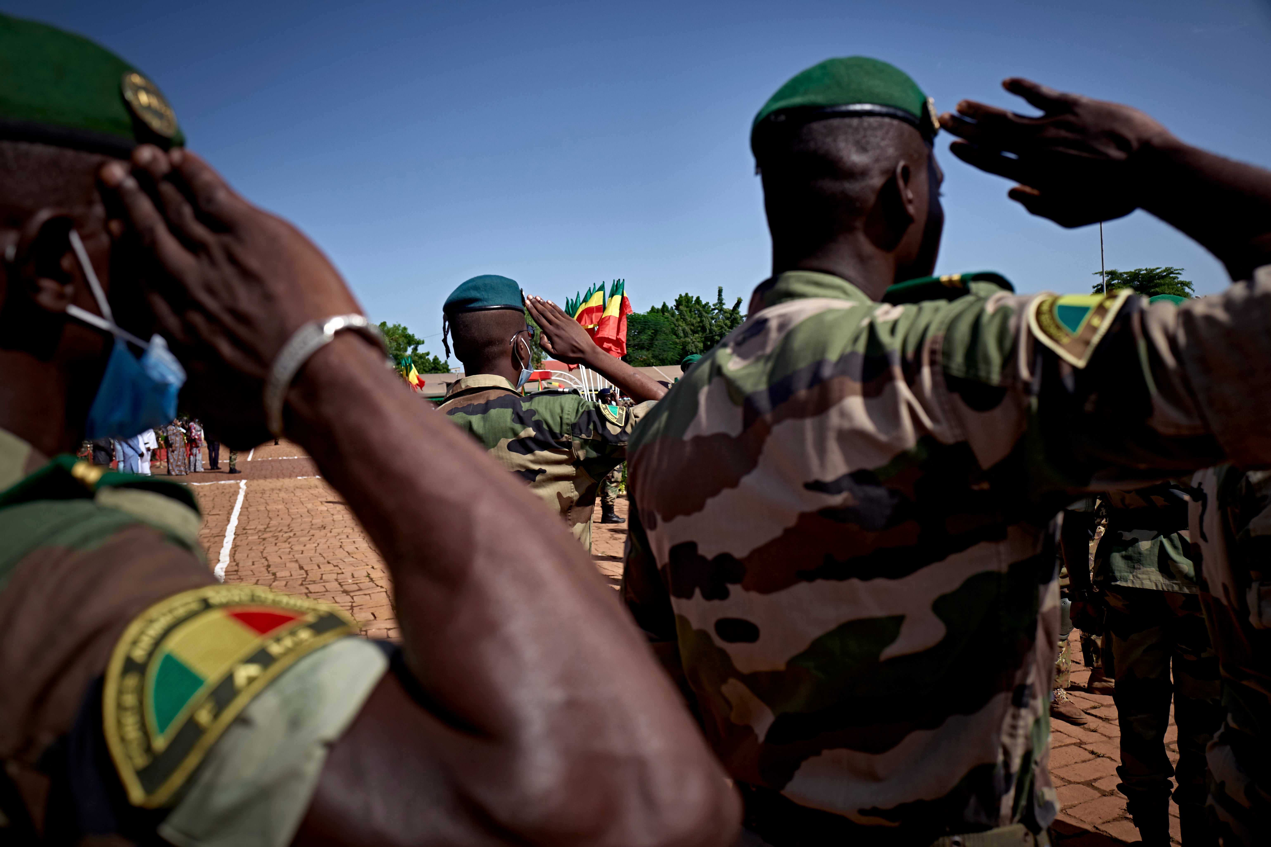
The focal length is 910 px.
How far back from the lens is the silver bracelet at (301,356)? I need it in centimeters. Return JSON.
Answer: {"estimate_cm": 50.5}
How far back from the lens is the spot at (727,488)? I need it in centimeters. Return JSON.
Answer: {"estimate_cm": 88.4}
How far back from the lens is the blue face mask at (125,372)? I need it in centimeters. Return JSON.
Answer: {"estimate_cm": 63.7}
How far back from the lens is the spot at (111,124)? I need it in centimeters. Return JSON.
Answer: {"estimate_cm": 59.4}
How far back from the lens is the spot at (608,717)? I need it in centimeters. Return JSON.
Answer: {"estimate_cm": 46.9}
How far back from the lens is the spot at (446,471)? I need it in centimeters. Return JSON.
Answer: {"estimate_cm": 49.5}
